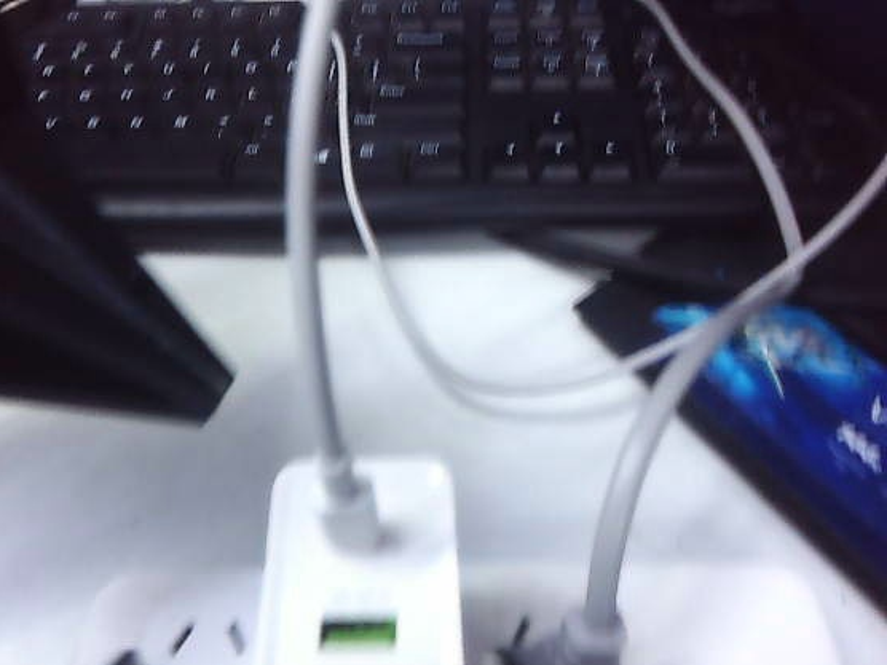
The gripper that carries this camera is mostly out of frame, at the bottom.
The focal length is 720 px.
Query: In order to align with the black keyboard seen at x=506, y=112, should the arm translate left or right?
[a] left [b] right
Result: b
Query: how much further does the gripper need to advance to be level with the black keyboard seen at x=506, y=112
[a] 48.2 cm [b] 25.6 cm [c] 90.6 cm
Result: b
